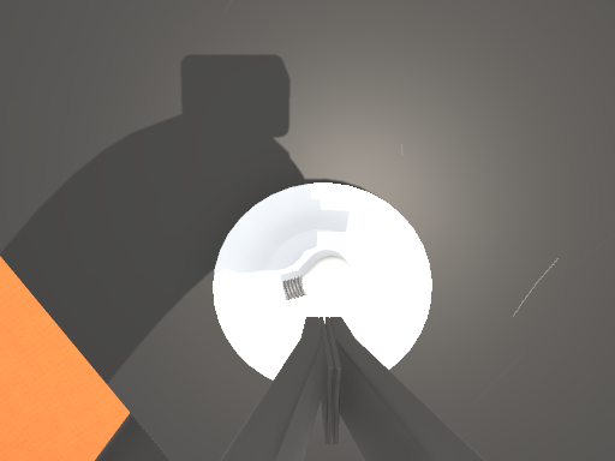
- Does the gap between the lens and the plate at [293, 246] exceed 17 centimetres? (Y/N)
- Y
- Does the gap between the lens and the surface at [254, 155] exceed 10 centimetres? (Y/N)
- Y
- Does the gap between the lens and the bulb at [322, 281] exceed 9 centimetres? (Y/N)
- Y
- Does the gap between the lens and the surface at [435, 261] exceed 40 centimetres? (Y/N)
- N
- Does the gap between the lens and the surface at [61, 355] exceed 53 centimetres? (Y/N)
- Y
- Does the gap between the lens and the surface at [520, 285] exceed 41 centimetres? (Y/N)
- N
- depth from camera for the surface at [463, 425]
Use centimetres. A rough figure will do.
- Approximately 27 centimetres
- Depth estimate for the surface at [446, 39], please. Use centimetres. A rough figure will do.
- Approximately 22 centimetres
